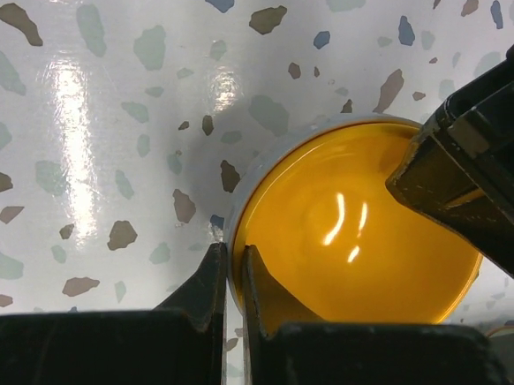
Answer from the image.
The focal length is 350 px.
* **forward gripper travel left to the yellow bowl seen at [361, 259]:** 17 mm
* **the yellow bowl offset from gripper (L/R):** 67 mm right
